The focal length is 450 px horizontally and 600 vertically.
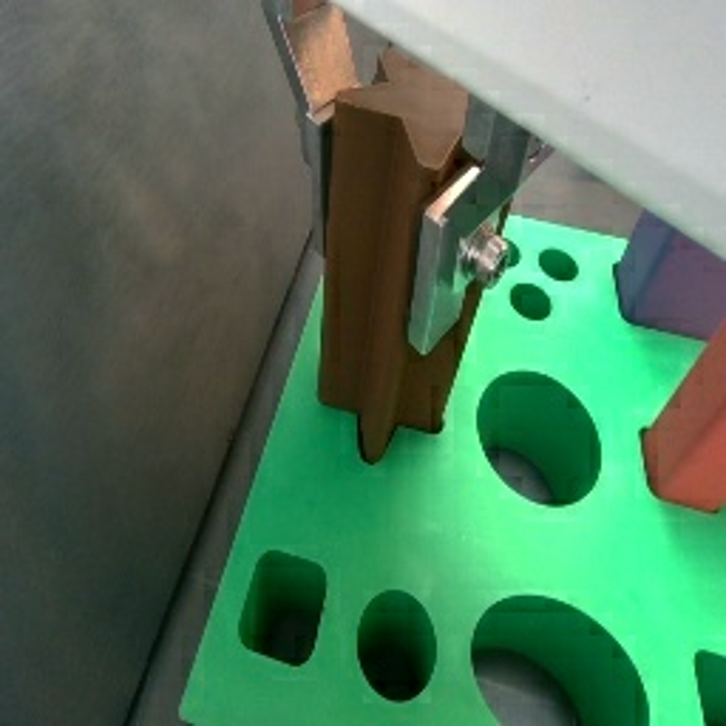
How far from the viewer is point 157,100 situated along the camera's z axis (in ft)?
0.813

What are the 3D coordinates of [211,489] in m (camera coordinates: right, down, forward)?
(-0.073, 0.047, 0.225)

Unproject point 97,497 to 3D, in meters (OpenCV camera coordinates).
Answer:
(-0.107, 0.041, 0.183)

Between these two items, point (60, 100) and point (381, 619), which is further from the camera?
point (60, 100)

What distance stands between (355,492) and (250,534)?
0.042 metres

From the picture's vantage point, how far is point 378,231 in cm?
13.4

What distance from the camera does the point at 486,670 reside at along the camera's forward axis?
0.185 metres

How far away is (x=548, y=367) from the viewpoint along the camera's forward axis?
8.27 inches

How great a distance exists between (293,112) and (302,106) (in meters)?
0.238

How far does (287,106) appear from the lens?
0.338 m

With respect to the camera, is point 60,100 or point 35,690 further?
point 60,100

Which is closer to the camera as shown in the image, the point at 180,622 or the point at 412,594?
the point at 412,594

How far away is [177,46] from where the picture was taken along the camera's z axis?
0.266 metres

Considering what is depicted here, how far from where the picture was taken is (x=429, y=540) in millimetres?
167

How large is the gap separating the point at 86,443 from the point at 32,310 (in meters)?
0.046

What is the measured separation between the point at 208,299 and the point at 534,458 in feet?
0.617

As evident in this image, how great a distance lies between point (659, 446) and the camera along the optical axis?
180mm
